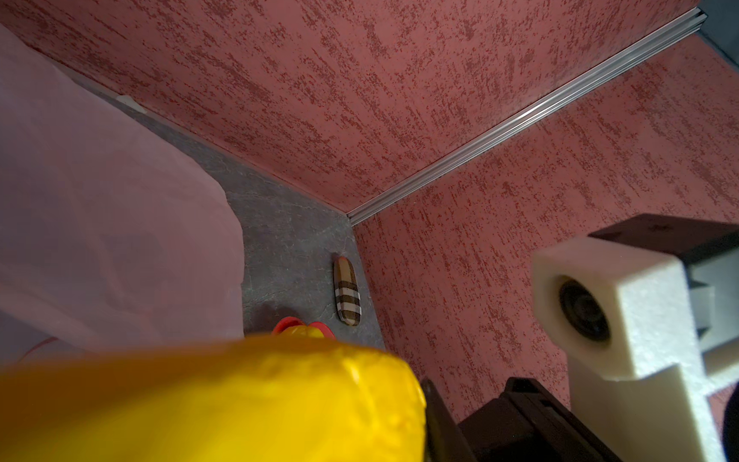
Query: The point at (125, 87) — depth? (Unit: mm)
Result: 406 millimeters
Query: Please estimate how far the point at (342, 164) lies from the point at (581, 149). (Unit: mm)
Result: 594 millimeters
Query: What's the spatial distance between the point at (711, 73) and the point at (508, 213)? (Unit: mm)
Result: 493 millimeters
